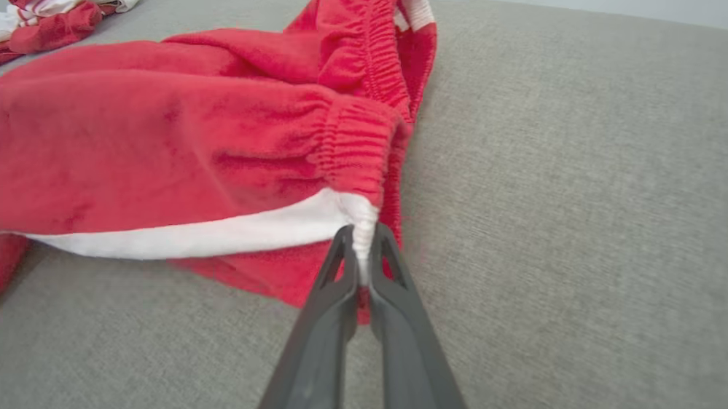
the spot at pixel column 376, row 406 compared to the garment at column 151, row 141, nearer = the spot at pixel column 376, row 406
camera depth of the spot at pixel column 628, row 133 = 16.7 cm
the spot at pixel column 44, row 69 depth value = 17.7 cm
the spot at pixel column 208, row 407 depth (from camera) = 12.4 cm
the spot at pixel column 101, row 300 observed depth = 16.2 cm
